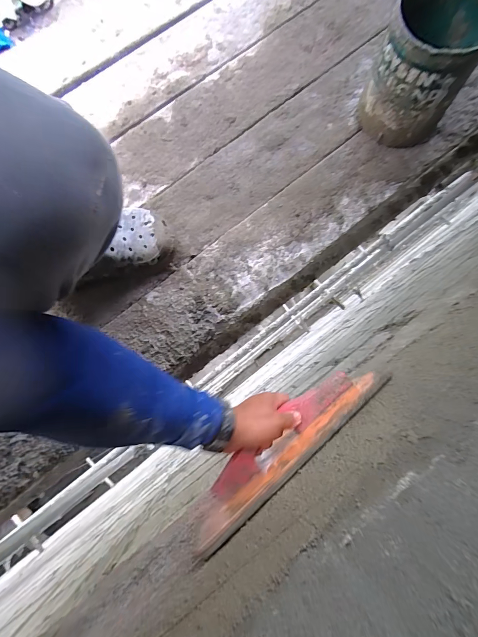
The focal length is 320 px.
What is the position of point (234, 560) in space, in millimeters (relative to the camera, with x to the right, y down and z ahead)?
(-4, 239, 322)

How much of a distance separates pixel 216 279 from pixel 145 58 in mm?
534

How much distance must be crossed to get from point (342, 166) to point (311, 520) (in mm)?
651

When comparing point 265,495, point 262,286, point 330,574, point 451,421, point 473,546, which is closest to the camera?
point 473,546

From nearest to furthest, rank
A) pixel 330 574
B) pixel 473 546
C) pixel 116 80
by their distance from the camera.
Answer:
pixel 473 546
pixel 330 574
pixel 116 80

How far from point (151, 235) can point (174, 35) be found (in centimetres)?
49.8

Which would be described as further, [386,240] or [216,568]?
[386,240]

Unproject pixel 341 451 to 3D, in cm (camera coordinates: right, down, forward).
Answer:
(11.9, 15.3, 37.3)

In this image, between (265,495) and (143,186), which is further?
(143,186)

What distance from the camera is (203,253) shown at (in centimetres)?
65.4

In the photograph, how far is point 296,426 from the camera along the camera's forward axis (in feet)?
1.60

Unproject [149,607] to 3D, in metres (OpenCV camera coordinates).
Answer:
(-0.100, 0.323, 0.367)

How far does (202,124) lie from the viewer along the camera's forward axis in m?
0.70

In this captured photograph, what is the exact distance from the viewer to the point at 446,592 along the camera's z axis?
0.15m

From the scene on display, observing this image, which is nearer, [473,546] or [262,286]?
[473,546]

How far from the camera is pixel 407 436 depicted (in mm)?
300

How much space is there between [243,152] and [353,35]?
0.40 m

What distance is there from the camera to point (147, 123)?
69.7 cm

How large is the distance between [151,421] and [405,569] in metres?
0.26

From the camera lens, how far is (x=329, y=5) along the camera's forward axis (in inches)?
30.04

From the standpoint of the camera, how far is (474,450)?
22.7cm

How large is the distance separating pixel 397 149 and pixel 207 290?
50.2 centimetres

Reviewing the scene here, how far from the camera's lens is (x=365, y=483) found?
0.926 feet
